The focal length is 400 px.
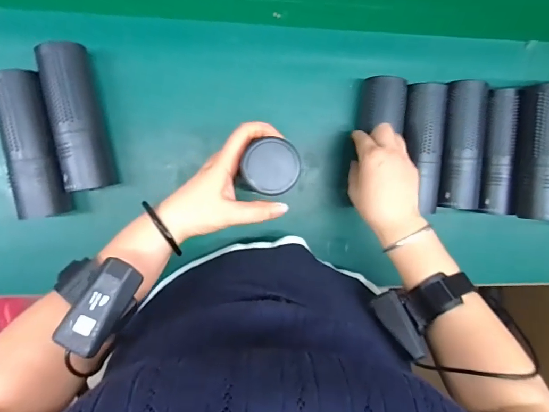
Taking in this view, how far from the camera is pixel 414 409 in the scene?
0.201 m

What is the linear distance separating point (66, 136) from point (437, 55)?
506mm

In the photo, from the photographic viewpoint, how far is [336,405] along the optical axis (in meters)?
0.197

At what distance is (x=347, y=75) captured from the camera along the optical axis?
510 mm

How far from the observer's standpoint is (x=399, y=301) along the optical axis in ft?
1.302

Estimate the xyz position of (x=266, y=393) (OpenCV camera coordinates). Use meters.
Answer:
(-0.004, 0.092, 0.195)

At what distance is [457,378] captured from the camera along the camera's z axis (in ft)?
1.208

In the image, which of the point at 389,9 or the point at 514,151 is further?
the point at 389,9

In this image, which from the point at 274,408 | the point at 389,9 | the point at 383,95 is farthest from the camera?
the point at 389,9

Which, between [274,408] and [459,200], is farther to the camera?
[459,200]

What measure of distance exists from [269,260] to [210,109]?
226 millimetres

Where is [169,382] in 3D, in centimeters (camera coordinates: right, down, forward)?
(-5.0, 8.5, 19.3)

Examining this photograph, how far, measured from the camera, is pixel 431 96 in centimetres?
48.4

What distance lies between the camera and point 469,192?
0.497 m

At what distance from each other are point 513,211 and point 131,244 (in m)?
0.459

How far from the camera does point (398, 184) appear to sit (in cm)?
41.7

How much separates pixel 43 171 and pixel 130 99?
0.133 m

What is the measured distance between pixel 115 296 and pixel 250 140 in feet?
0.581

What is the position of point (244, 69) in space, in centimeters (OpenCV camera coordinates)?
(-3.9, -17.7, 51.7)

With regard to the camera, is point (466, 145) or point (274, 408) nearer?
point (274, 408)

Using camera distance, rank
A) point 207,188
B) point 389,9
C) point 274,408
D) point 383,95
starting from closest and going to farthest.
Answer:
1. point 274,408
2. point 207,188
3. point 383,95
4. point 389,9

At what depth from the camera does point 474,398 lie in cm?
35.4

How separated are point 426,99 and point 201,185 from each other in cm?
30.2
